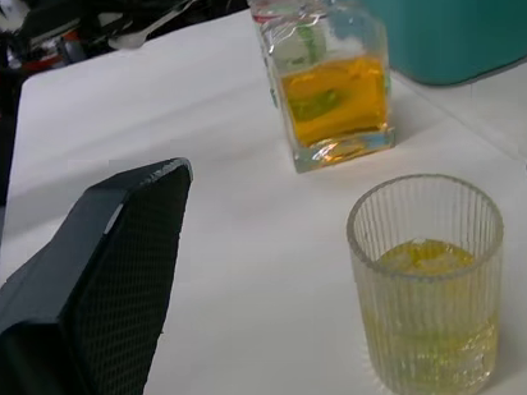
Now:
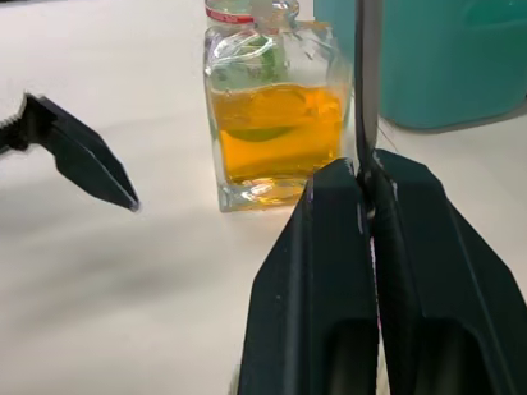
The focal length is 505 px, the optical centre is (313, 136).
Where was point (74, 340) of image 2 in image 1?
[207, 277]
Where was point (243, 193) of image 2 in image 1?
[313, 156]
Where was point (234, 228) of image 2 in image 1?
[312, 180]
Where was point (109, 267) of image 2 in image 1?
[219, 226]
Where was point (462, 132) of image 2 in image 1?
[487, 79]
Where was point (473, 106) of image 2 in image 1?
[492, 54]
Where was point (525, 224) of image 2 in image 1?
out of view
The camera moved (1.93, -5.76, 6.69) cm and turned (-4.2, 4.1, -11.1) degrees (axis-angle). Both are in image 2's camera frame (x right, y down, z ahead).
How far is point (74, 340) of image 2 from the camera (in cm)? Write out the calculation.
In image 1: (207, 277)
Lens distortion: small
Corrected for the turn = (207, 277) rotated by (4.2, -4.1, 11.1) degrees = (149, 214)
Disparity in y = 214 - 340 = -126 px
Pixels from centre = 214 - 136 = 78 px
Depth = (focal length * move down - pixels from centre * move ahead) / disparity = (505 * (-5.76) - 78 * 6.69) / (-126) = (-2908.8 - 521.82) / (-126) = -3430.62 / (-126) = 27.2 cm
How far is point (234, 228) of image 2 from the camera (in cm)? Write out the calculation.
In image 1: (312, 180)
Lens distortion: small
Corrected for the turn = (312, 180) rotated by (4.2, -4.1, 11.1) degrees = (271, 139)
Disparity in y = 139 - 228 = -89 px
Pixels from centre = 139 - 136 = 3 px
Depth = (focal length * move down - pixels from centre * move ahead) / disparity = (505 * (-5.76) - 3 * 6.69) / (-89) = (-2908.8 - 20.07) / (-89) = -2928.87 / (-89) = 32.9 cm
